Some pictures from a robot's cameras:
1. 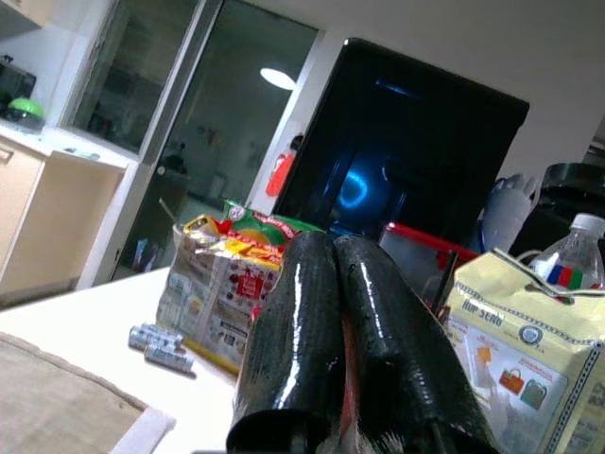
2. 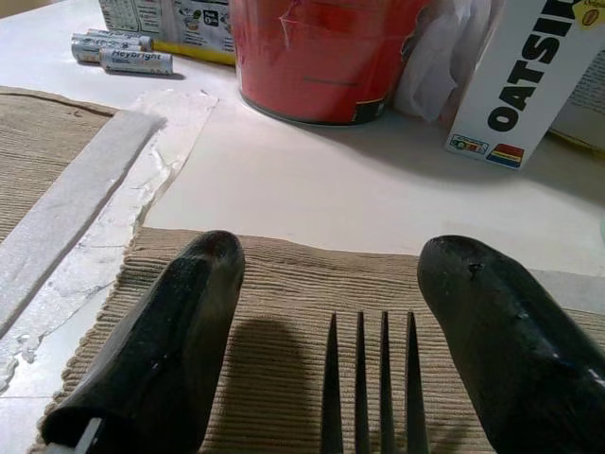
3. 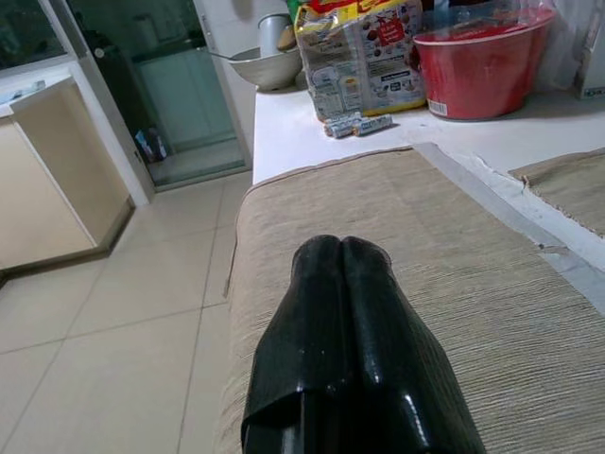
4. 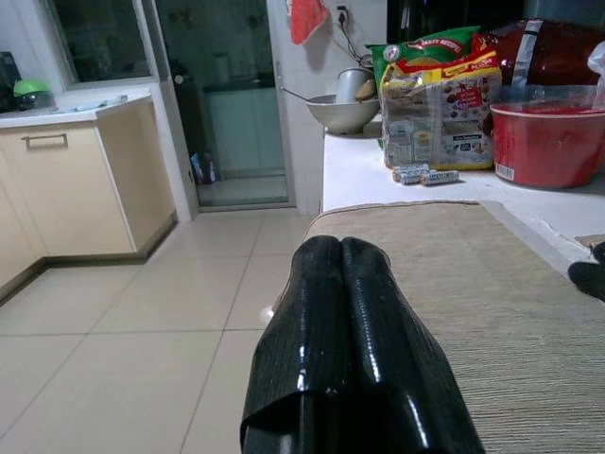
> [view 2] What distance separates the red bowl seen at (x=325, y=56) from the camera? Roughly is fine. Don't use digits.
two hundred five millimetres
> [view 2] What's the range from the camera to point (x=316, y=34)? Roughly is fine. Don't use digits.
one hundred ninety-seven millimetres
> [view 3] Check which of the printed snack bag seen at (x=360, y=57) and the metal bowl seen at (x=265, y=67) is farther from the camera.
the metal bowl
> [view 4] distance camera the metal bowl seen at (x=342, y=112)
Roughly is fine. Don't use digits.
seven hundred twenty-one millimetres
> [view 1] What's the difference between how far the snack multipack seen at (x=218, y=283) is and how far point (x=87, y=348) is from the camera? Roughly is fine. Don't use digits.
seventy-three millimetres
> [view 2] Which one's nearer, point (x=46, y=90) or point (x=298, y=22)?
point (x=298, y=22)
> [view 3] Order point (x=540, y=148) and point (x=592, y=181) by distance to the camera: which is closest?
point (x=592, y=181)
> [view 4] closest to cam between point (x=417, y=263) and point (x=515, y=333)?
point (x=515, y=333)
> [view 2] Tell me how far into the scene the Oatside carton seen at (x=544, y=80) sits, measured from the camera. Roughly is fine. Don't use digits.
one hundred eighty-seven millimetres
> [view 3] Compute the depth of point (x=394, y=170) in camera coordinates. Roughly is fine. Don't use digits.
three hundred fifty-one millimetres
